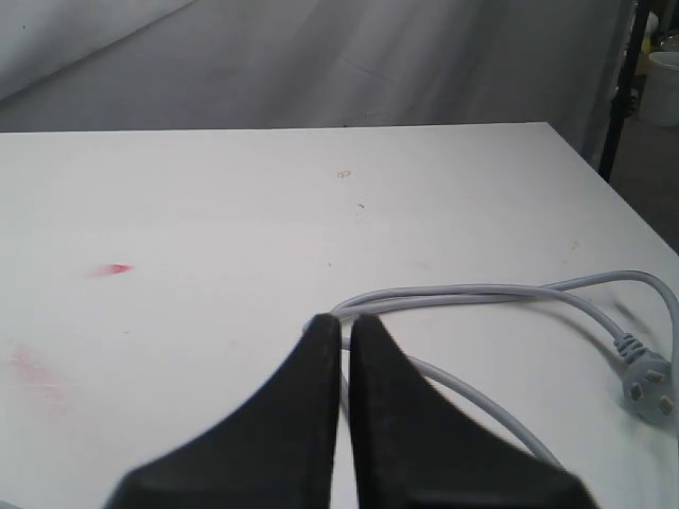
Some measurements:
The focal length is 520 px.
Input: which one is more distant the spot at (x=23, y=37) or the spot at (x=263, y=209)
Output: spot at (x=23, y=37)
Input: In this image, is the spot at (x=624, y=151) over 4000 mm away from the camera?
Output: no
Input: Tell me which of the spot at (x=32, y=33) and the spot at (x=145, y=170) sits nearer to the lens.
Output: spot at (x=145, y=170)
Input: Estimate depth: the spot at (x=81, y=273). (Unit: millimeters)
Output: 420
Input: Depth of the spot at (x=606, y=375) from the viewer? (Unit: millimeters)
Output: 341
